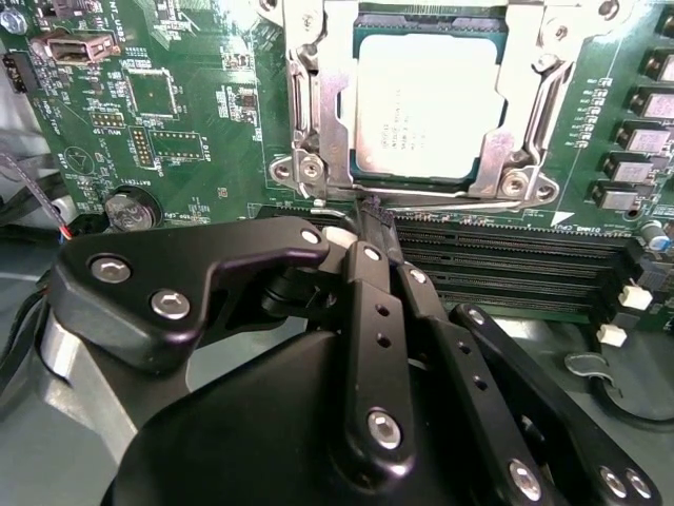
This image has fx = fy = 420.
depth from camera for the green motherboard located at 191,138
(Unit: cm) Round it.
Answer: 15 cm
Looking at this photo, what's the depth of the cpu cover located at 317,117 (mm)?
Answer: 134 mm
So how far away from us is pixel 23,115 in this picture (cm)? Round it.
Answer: 17 cm
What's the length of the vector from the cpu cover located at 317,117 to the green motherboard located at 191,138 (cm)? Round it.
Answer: 5 cm
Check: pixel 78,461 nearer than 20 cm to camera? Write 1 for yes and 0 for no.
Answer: 1
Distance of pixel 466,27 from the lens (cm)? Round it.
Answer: 11 cm
